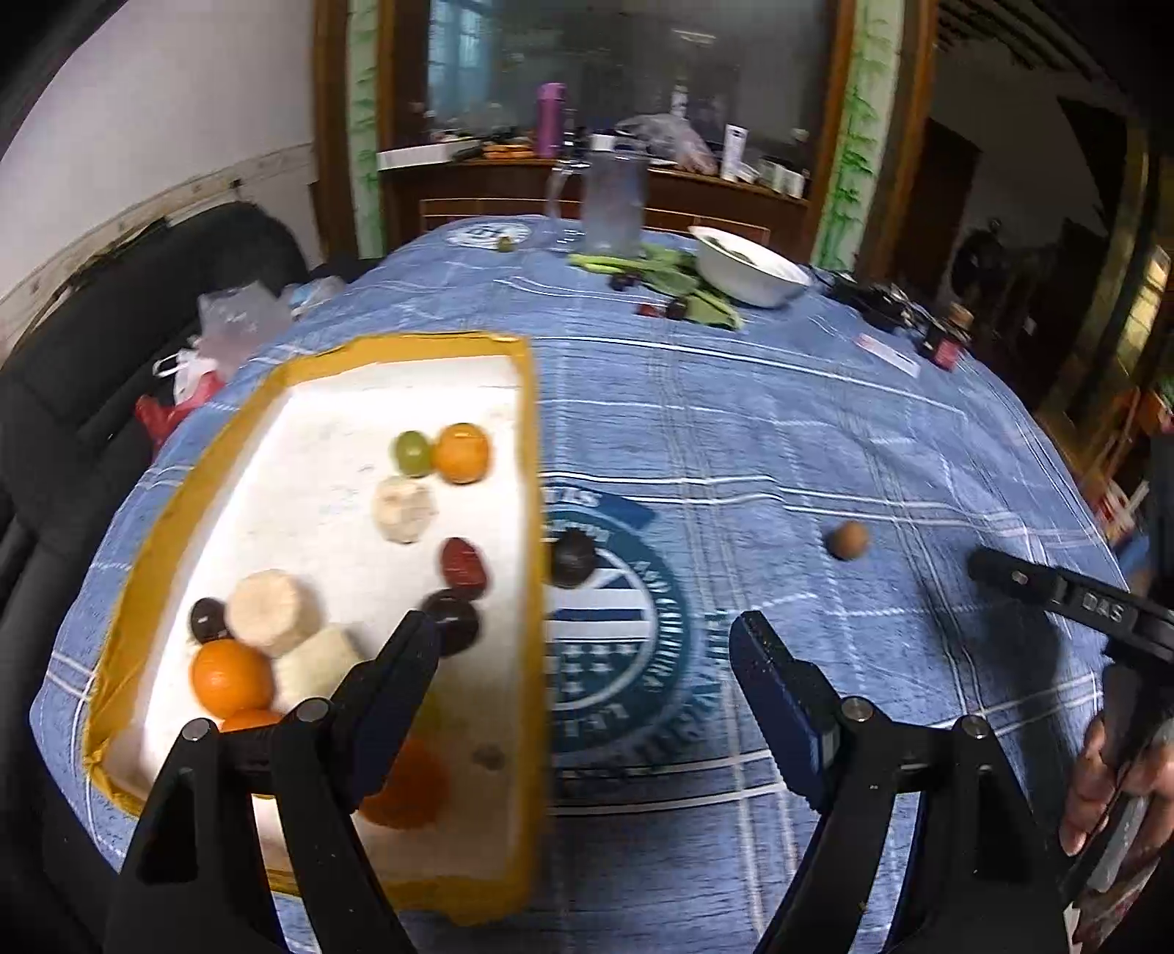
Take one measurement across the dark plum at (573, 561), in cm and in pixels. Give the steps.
True size ~ 2.7 cm
Opposite edges: (572, 527), (575, 588)
Size in the image = sqrt((575 - 572)**2 + (588 - 527)**2) = 61 px
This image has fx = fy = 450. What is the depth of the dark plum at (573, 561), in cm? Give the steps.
Depth = focal length * true size / size in the image = 450 * 2.7 / 61 = 19.9 cm
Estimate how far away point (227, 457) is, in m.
0.205
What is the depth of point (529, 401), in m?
0.232
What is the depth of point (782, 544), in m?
0.223
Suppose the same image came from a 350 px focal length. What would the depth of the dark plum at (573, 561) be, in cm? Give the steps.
Depth = focal length * true size / size in the image = 350 * 2.7 / 61 = 15.5 cm
